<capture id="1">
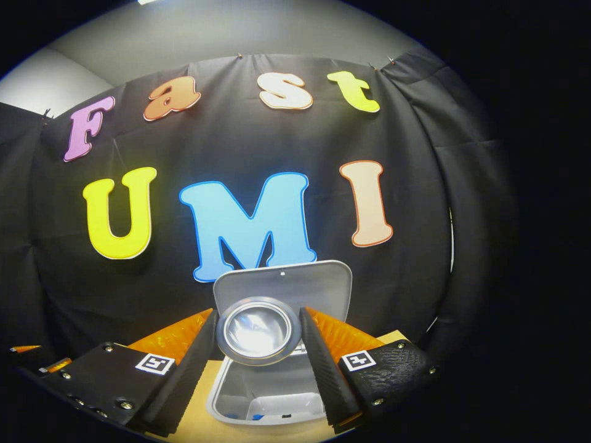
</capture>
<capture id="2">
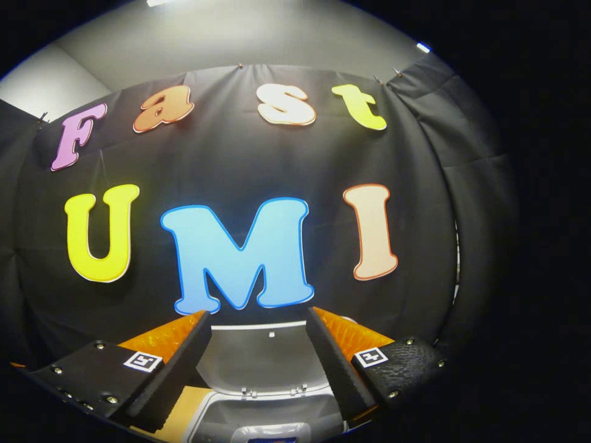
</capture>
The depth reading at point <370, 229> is 20.7 in.
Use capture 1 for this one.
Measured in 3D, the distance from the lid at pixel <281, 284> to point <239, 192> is 13.5 in.
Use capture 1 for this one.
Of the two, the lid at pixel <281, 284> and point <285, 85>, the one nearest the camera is the lid at pixel <281, 284>.
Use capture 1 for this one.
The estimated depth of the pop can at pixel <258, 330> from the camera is 4.7 in.
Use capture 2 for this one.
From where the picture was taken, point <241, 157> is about 18.6 in away.
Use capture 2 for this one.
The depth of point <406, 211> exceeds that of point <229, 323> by 6.9 in.
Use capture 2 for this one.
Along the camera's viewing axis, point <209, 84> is 19.4 in out.
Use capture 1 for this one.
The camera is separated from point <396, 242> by 23.5 in.
